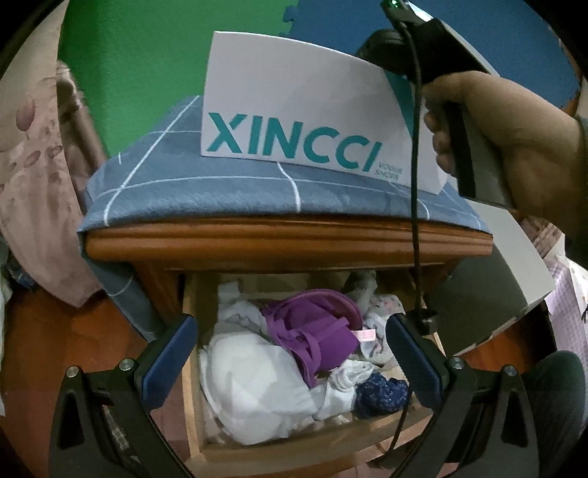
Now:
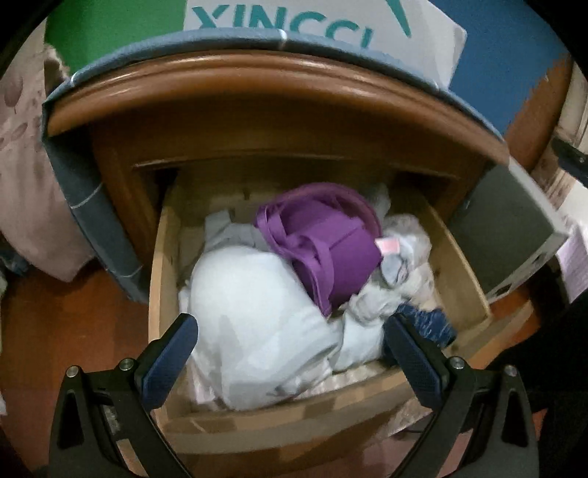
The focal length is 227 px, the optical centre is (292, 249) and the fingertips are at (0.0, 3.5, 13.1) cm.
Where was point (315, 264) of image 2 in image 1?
[306, 354]
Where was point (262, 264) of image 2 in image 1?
[268, 353]
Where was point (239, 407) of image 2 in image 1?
[244, 442]
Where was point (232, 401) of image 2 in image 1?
[240, 438]
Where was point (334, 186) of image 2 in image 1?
[328, 291]
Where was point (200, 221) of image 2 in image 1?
[213, 290]
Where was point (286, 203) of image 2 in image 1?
[289, 305]
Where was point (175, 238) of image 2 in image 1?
[194, 311]
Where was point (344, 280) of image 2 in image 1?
[328, 361]
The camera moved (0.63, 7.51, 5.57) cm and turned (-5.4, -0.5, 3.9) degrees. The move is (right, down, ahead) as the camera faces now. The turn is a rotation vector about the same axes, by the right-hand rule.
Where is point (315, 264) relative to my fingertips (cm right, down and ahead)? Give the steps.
Match in image 1: (306, 354)
Lens distortion: too large to triangulate
Depth ≈ 16.5 cm
Right of the camera = (x - centre x) * depth / focal length = (315 - 292) * 16.5 / 227 = 1.7 cm
Down from the camera = (y - centre y) * depth / focal length = (264 - 249) * 16.5 / 227 = 1.1 cm
Offset = (right, down, depth) - fingertips = (1.7, 1.1, 16.5) - (0.0, 3.5, 13.1) = (1.7, -2.4, 3.4) cm
Would closing now pinch that exact spot? no
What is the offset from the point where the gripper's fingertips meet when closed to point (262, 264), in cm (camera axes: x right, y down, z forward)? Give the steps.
Match in image 1: (268, 353)
Lens distortion: too large to triangulate
Depth ≈ 16.1 cm
Right of the camera = (x - centre x) * depth / focal length = (262 - 292) * 16.1 / 227 = -2.1 cm
Down from the camera = (y - centre y) * depth / focal length = (264 - 249) * 16.1 / 227 = 1.1 cm
Offset = (right, down, depth) - fingertips = (-2.1, 1.1, 16.1) - (0.0, 3.5, 13.1) = (-2.1, -2.4, 3.0) cm
Would closing now pinch that exact spot? no
